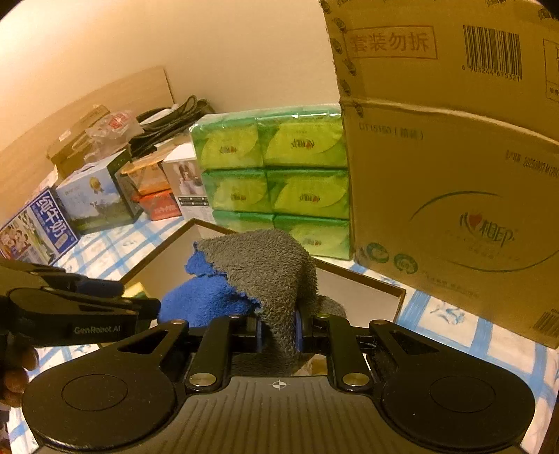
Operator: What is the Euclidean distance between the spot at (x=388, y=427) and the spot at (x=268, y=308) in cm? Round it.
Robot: 7 centimetres.
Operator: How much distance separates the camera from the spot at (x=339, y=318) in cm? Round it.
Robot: 9 centimetres.
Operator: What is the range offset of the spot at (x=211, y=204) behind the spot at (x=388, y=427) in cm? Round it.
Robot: 45 centimetres.
